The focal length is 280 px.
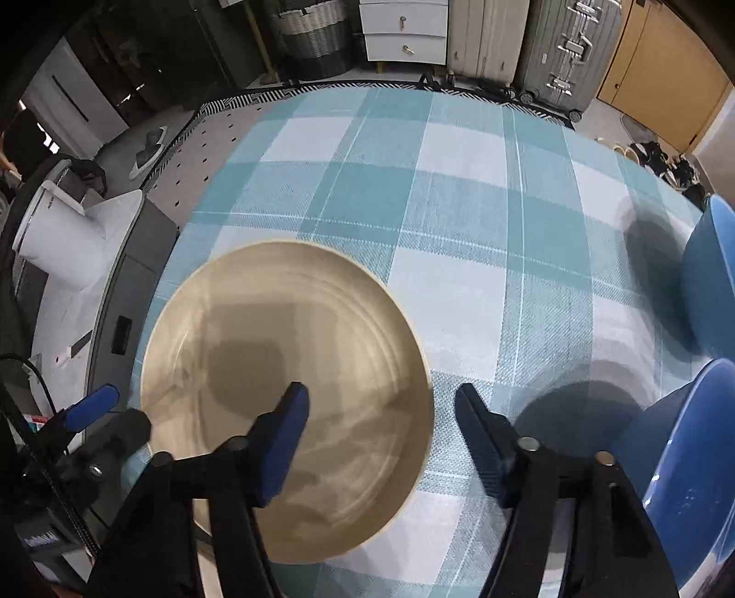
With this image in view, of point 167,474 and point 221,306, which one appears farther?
point 221,306

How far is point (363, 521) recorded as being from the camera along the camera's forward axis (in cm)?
12.6

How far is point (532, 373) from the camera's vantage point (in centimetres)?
15.6

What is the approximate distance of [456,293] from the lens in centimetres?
17.4

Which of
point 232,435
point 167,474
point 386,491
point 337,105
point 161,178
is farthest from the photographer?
point 161,178

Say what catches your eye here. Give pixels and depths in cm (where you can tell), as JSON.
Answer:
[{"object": "blue bowls", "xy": [689, 460]}, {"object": "cream plate", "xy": [337, 345], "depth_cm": 16.3}, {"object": "checked tablecloth", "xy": [460, 239], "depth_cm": 18.4}]

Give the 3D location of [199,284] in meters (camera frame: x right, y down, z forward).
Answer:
(-0.124, -0.023, 0.164)

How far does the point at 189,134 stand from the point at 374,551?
172.9 cm

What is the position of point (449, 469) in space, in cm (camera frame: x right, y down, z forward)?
(4.0, 8.8, 14.5)

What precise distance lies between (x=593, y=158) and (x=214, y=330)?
394mm

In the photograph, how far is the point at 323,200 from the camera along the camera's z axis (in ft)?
0.663

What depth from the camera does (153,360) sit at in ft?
0.502

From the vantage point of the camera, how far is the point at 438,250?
0.600 ft

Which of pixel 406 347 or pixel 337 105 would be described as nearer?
pixel 406 347

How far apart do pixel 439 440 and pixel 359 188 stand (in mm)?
187

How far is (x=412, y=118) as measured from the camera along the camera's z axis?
224 mm

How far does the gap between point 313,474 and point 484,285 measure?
159mm

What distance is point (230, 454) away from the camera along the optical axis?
6.8cm
